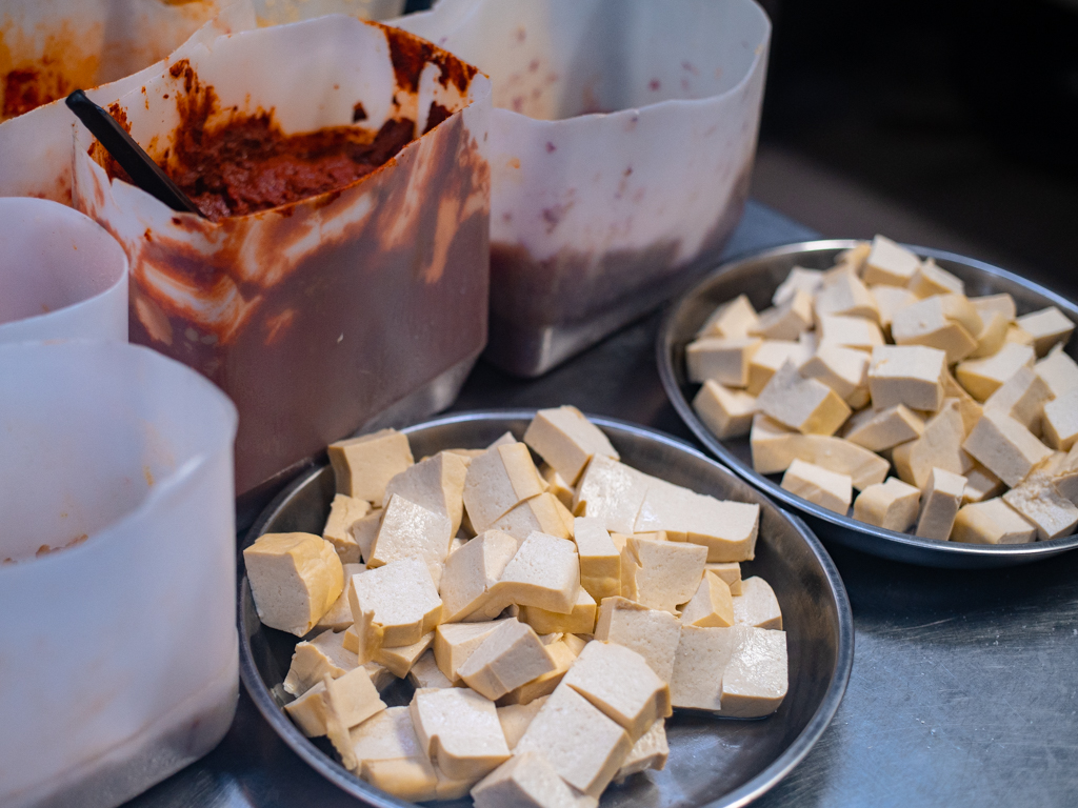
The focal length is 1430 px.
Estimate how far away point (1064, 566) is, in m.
0.81
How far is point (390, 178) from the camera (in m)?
0.70
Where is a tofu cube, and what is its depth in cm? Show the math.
Pixel: (577, 741)
Edges: (539, 710), (616, 772)
Size in pixels = √((616 - 539)² + (772 - 710)²) = 99 px
True size ≈ 4.5 cm
Distance = focal length × true size / size in pixels = 1430 × 4.5 / 99 = 65.0 cm
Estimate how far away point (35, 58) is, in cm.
77.8
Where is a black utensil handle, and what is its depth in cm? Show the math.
Pixel: (130, 154)
Edges: (71, 95), (198, 215)
Size in pixels = √((198 - 71)² + (215 - 95)²) = 175 px
True size ≈ 8.1 cm
Distance = focal length × true size / size in pixels = 1430 × 8.1 / 175 = 66.2 cm
